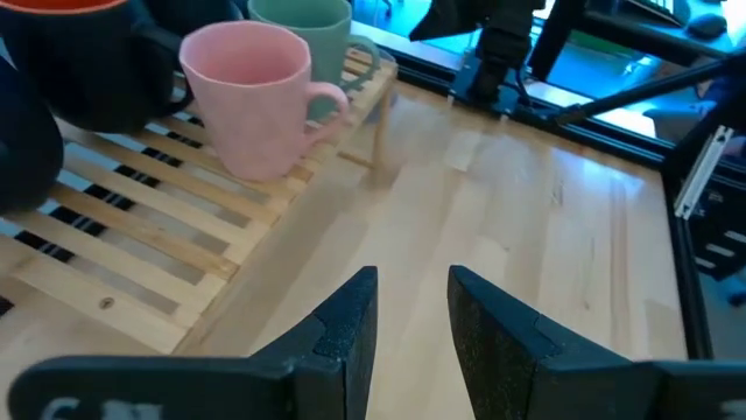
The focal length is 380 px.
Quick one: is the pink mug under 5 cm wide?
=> no
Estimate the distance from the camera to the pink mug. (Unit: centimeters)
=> 24.8 cm
